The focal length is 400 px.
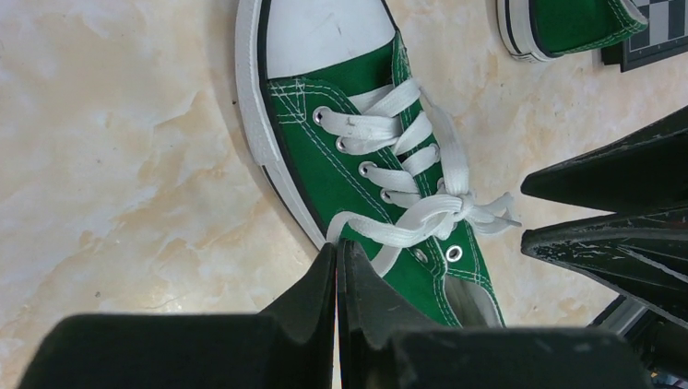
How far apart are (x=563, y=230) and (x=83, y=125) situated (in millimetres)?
208

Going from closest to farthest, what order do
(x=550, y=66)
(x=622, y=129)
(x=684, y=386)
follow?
(x=550, y=66)
(x=622, y=129)
(x=684, y=386)

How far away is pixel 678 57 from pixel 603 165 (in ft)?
1.296

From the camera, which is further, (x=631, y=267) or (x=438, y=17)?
(x=438, y=17)

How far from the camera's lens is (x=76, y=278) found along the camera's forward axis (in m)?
0.171

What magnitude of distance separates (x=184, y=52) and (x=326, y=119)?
0.242 ft

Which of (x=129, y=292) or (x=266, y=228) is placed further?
(x=266, y=228)

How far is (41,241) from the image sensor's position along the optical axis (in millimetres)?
163

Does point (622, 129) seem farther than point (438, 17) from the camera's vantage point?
Yes

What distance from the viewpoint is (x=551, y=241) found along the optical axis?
171 mm

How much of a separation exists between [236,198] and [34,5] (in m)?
0.112

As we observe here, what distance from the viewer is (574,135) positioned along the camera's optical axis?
353 mm

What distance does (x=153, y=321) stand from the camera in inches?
1.31

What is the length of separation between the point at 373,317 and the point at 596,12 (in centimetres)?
26.2

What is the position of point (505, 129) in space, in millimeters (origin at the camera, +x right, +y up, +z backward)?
(124, 50, -306)

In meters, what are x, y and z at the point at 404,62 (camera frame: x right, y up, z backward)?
(0.029, 0.064, -0.194)

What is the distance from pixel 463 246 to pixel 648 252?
75mm

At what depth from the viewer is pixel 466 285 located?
8.63 inches

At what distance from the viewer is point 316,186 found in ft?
0.639

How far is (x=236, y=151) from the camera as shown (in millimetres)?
201

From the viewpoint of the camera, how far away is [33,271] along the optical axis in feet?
0.534

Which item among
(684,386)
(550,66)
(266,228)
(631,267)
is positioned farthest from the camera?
(684,386)

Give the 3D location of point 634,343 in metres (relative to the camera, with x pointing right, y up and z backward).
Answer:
(0.323, -0.165, -0.436)
